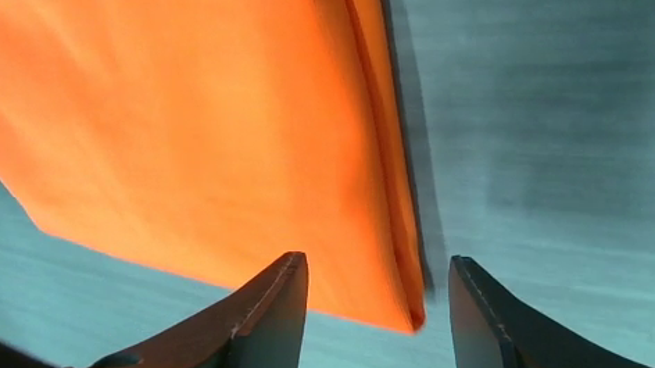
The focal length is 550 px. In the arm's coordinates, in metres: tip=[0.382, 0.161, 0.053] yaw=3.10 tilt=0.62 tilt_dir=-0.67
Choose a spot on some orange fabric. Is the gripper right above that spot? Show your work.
Orange fabric: pixel (165, 68)
Where the gripper would land: (432, 204)
Gap right in the picture ≈ -0.089 m
Gap up in the picture ≈ 0.037 m
Picture right, in the arm's axes = (cos(yaw), sin(yaw)) = (cos(3.10), sin(3.10)) = (-0.999, 0.042)
Picture up, in the arm's axes = (-sin(yaw), cos(yaw)) = (-0.042, -0.999)
Move = gap right × picture right + gap up × picture up = -0.089 × (-0.999, 0.042) + 0.037 × (-0.042, -0.999) = (0.087, -0.041) m
Target = tip + move = (0.382, 0.161) + (0.087, -0.041) = (0.469, 0.120) m
Distance to move = √(0.087² + (-0.041)²) = 0.096 m
Lined up (within 0.02 m)? 0.096 ≥ 0.02, so no
